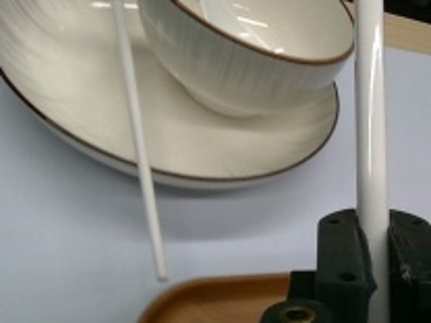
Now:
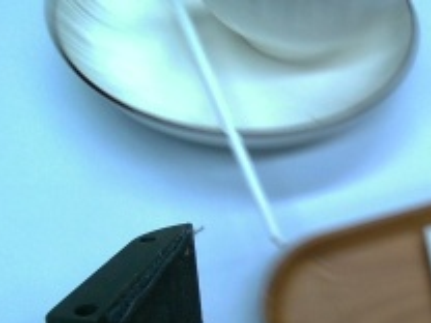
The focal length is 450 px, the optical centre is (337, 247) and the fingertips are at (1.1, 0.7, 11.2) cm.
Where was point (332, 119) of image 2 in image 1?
[242, 177]
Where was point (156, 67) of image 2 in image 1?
[85, 85]
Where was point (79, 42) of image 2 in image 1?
[11, 41]
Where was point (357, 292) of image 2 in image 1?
out of view
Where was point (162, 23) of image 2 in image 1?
[102, 44]
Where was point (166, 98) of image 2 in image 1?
[89, 118]
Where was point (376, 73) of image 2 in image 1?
[293, 144]
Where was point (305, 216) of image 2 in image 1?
[198, 262]
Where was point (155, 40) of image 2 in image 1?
[91, 58]
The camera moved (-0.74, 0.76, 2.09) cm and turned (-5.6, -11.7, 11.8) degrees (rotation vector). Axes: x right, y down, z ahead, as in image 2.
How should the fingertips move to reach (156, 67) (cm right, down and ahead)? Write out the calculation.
Match in image 1: (85, 85)
Lens distortion: small
Without the rotation = (85, 85) rotated by (5.6, 11.7, -11.8) degrees = (159, 95)
Parallax in y = 95 - 67 = 28 px
Pixels from centre = 95 - 247 = -152 px
Depth = (focal length · move down - pixels from centre · move ahead) / parallax = (450 · 0.76 - (-152) · 2.09) / 28 = (342 - (-317.68)) / 28 = 659.68 / 28 = 23.6 cm
Right of the camera ≈ -9.6 cm
Down from the camera ≈ -9.6 cm
From the fingertips = (right, down, depth) - fingertips = (-9.6, -9.6, 23.6) - (1.1, 0.7, 11.2) = (-10.7, -10.3, 12.4) cm
Between the fingers? no
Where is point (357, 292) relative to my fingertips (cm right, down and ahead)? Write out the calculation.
Match in image 1: out of view, so can't triangulate
Depth by eye ≈ 18.8 cm
Right of the camera = (x - centre x) · depth / focal length = (357 - 337) · 18.8 / 450 = 0.8 cm
Down from the camera = (y - centre y) · depth / focal length = (292 - 247) · 18.8 / 450 = 1.9 cm
From the fingertips = (right, down, depth) - fingertips = (0.8, 1.9, 18.8) - (1.1, 0.7, 11.2) = (-0.3, 1.2, 7.6) cm
Between the fingers? no
